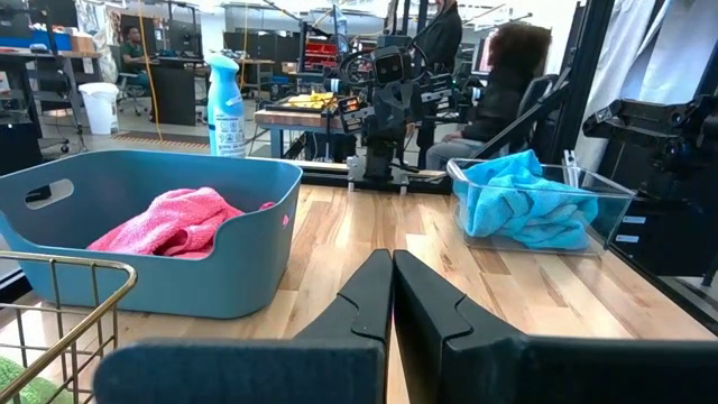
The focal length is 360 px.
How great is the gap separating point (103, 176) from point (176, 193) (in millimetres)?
135

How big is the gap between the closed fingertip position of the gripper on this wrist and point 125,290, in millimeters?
164

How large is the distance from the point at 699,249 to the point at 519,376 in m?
2.837

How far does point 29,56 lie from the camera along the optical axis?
11.235 feet

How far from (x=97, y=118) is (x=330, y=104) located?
167.71 inches

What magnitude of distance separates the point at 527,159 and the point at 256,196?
422 millimetres

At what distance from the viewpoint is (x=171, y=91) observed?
5190mm

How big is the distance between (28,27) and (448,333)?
5.127 m

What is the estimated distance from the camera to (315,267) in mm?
464

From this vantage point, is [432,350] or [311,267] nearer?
[432,350]

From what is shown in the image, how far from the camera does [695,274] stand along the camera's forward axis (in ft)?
7.131

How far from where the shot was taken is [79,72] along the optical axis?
4669mm

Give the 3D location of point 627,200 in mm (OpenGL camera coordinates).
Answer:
(380, 7, -512)

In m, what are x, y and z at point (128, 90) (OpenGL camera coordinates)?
(-3.286, 1.620, -5.079)

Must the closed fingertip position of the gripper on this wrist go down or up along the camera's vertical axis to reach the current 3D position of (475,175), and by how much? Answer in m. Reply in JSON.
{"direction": "up", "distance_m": 0.067}

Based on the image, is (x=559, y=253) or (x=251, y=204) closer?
(x=251, y=204)

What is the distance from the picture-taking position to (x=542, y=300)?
42.6 cm

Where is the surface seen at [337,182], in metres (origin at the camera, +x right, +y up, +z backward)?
(-0.051, 0.048, -0.770)

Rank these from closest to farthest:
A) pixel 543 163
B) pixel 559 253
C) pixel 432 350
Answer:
1. pixel 432 350
2. pixel 559 253
3. pixel 543 163

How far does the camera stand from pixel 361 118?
603 millimetres

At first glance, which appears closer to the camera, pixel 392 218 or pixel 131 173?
pixel 131 173

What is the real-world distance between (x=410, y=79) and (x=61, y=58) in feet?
17.548

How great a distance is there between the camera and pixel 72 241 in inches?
16.49

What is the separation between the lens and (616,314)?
0.409 meters

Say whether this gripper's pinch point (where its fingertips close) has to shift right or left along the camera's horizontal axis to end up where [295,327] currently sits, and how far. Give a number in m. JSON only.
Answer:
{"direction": "left", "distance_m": 0.075}

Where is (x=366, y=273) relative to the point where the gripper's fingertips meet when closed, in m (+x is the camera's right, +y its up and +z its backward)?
(-0.009, 0.003, 0.023)

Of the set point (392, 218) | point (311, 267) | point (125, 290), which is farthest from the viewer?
point (392, 218)
